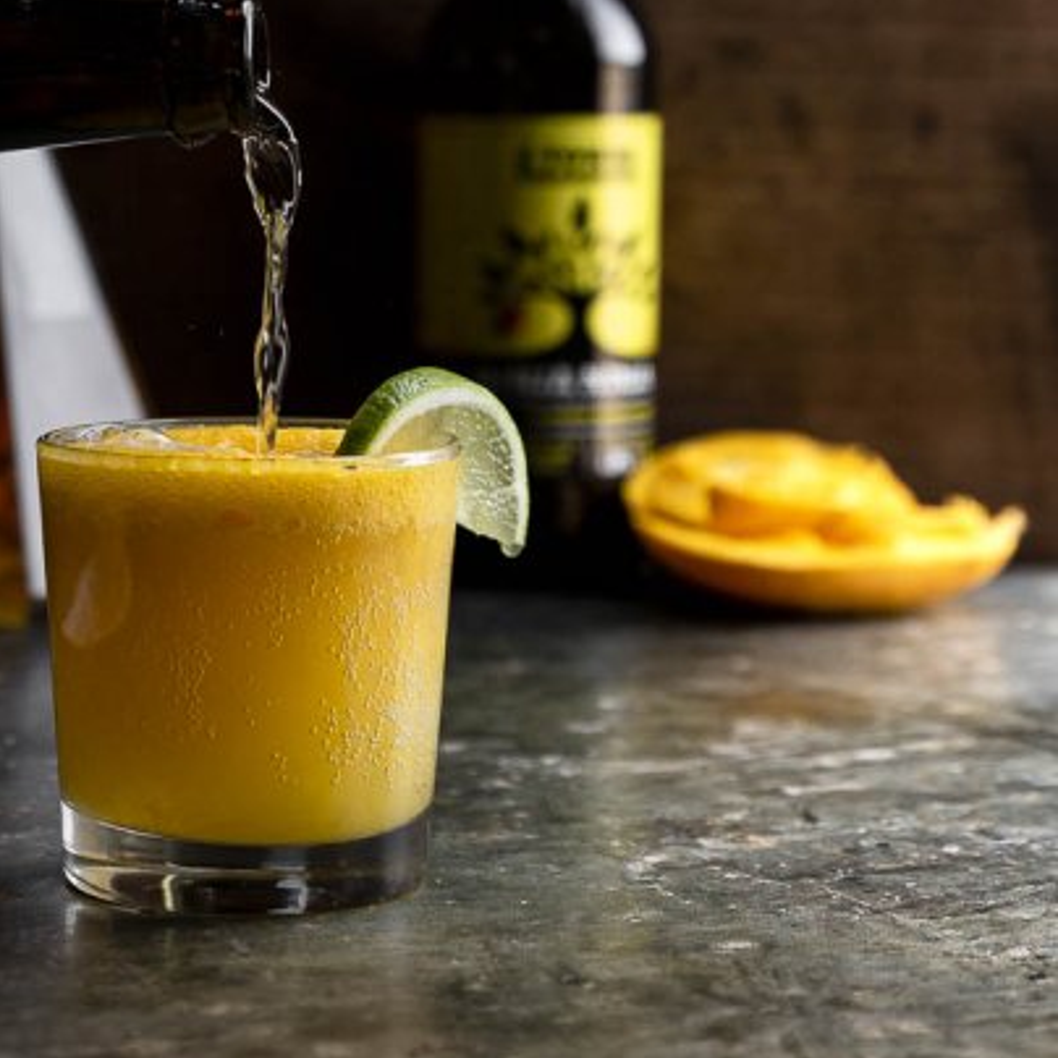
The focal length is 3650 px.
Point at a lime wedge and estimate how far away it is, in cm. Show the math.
Location: (470, 428)
Opposite edges: (381, 386), (527, 509)
Span in pixels = sqrt((527 - 381)**2 + (509 - 386)**2) = 191 px
Actual span ~ 3.9 cm
Depth = focal length * actual span / span in pixels = 3650 * 3.9 / 191 = 74.5 cm
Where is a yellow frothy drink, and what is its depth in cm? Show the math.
Location: (244, 642)
Opposite edges: (244, 868), (250, 422)
Span in pixels = sqrt((250 - 244)**2 + (868 - 422)**2) = 446 px
Actual span ~ 8.6 cm
Depth = focal length * actual span / span in pixels = 3650 * 8.6 / 446 = 70.4 cm
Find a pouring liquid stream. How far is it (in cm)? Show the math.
Location: (276, 231)
Opposite edges: (271, 451), (273, 106)
Span in pixels = sqrt((273 - 271)**2 + (451 - 106)**2) = 345 px
Actual span ~ 7.3 cm
Depth = focal length * actual span / span in pixels = 3650 * 7.3 / 345 = 77.2 cm
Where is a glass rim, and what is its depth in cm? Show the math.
Location: (289, 422)
Opposite edges: (43, 433), (456, 454)
Span in pixels = sqrt((456 - 43)**2 + (454 - 433)**2) = 414 px
Actual span ~ 8.2 cm
Depth = focal length * actual span / span in pixels = 3650 * 8.2 / 414 = 72.3 cm
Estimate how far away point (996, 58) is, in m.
1.15
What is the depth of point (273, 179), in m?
0.77
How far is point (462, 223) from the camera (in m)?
1.06
